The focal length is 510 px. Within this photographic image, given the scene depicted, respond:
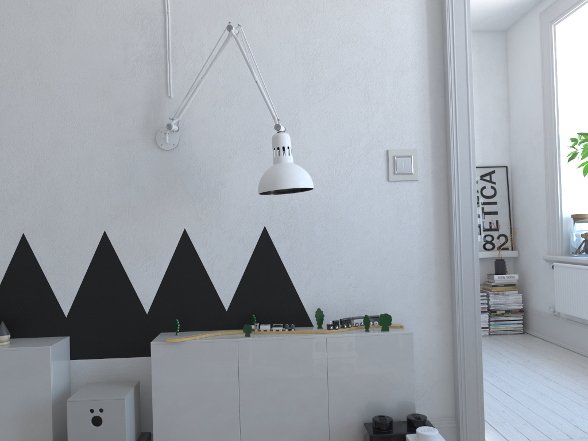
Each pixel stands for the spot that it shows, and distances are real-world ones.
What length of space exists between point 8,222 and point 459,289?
5.93 ft

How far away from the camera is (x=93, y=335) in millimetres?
2015

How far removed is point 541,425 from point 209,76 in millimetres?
2312

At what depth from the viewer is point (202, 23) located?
6.73ft

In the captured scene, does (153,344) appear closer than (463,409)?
Yes

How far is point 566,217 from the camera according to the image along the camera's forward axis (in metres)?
4.18

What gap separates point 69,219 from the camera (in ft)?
6.61

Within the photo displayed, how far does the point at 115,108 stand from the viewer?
6.66 feet

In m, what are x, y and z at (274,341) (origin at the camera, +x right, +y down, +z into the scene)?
(-0.07, 0.43, 1.88)

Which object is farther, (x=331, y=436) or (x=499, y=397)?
(x=499, y=397)

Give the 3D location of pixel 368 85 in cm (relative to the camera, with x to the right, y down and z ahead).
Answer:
(31, -57, 209)

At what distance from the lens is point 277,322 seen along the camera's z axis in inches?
80.8

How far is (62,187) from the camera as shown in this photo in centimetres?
202

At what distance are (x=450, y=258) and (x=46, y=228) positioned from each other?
1.62 metres

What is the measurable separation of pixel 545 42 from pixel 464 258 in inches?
125

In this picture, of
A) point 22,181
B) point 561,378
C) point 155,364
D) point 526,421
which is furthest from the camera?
point 561,378

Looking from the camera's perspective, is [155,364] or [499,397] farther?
[499,397]

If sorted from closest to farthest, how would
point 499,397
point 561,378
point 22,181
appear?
1. point 22,181
2. point 499,397
3. point 561,378

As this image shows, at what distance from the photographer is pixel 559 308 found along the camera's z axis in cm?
411

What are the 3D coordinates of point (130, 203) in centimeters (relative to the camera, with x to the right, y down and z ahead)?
(-65, -8, 203)

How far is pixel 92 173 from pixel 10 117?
38 centimetres

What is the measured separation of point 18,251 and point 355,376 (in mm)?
1393

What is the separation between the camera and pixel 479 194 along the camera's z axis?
497cm
